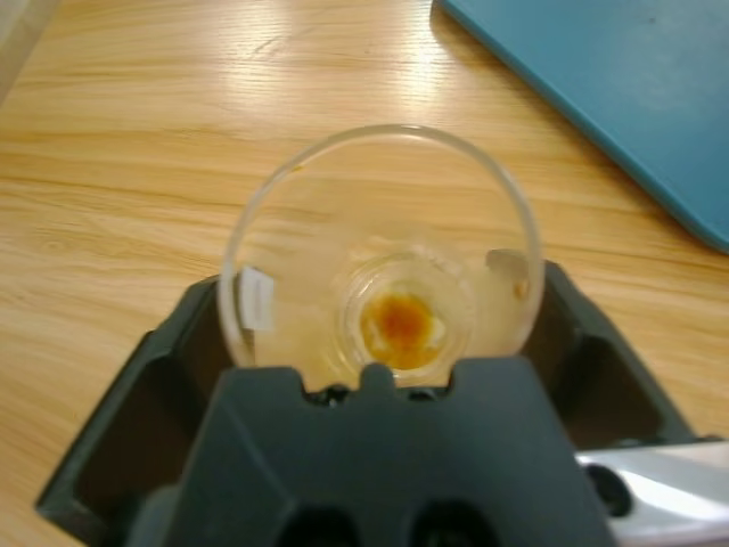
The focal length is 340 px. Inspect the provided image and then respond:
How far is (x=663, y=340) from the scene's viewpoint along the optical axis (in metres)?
0.132

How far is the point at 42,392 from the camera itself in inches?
7.38

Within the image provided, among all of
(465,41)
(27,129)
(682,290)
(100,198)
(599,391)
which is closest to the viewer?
(599,391)

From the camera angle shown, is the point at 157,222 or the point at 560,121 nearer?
the point at 560,121

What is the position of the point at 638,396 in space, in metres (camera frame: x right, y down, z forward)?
(0.053, 0.020, 0.066)

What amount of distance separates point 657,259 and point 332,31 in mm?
218

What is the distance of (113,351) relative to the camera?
7.25 inches

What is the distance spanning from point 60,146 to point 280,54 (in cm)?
17.4

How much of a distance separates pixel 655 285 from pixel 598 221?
0.113 ft

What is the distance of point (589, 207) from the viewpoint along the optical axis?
15.0 centimetres

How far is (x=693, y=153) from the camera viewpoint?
144 mm

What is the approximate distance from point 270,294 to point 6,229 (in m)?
0.262

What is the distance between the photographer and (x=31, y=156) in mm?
243

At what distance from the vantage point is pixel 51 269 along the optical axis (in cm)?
21.0

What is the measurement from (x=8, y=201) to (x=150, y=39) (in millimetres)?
158

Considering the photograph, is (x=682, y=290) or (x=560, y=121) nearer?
(x=682, y=290)

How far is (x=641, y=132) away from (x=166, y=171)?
0.840 ft

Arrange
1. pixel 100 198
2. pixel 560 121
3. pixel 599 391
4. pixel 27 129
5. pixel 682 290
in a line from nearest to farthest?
pixel 599 391, pixel 682 290, pixel 560 121, pixel 100 198, pixel 27 129

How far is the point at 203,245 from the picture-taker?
0.620 ft

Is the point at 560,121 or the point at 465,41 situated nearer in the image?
the point at 560,121

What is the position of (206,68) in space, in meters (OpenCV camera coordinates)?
(-0.110, -0.151, 0.224)

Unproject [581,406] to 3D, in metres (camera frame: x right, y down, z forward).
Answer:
(0.051, 0.027, 0.082)

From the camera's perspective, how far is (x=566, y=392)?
0.276 ft
